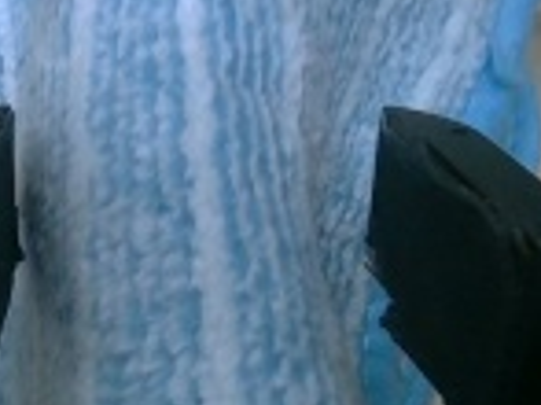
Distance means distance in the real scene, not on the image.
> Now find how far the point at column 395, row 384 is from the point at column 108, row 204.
The distance is about 46 mm.
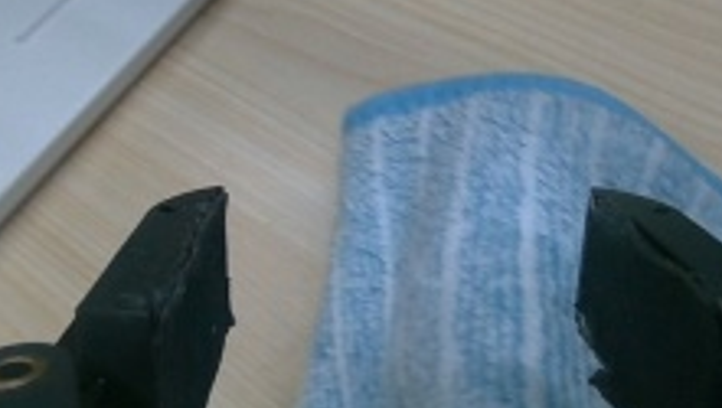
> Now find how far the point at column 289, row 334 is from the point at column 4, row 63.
The distance is about 134 mm.
